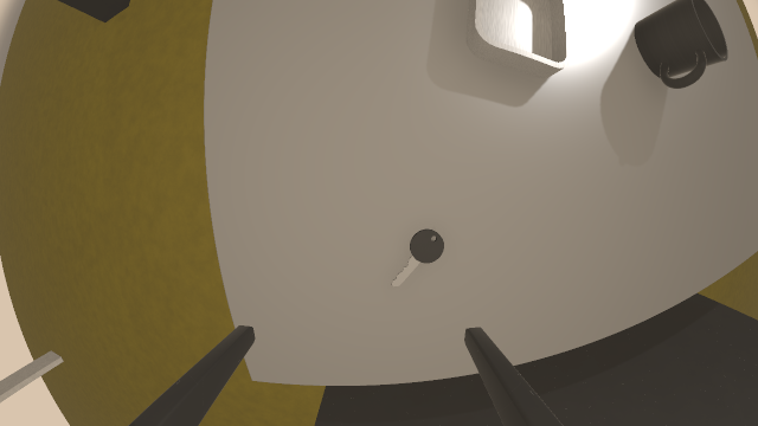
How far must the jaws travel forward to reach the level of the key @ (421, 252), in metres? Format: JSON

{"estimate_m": 0.086}

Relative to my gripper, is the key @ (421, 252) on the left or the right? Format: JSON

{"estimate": "right"}

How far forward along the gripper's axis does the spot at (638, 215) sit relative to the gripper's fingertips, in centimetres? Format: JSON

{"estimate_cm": 8.3}

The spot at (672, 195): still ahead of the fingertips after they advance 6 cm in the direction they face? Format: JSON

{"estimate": true}

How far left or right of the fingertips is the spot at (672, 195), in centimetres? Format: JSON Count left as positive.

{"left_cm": -32.2}

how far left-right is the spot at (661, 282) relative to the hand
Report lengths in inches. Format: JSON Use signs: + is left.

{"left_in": -12.8}

